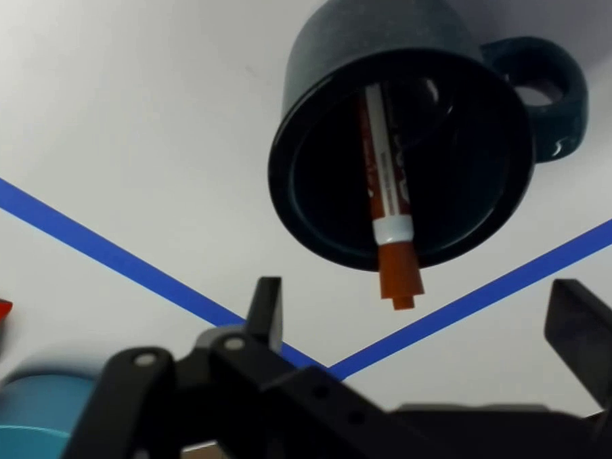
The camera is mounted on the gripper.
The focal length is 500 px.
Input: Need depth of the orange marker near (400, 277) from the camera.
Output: 21.1 centimeters
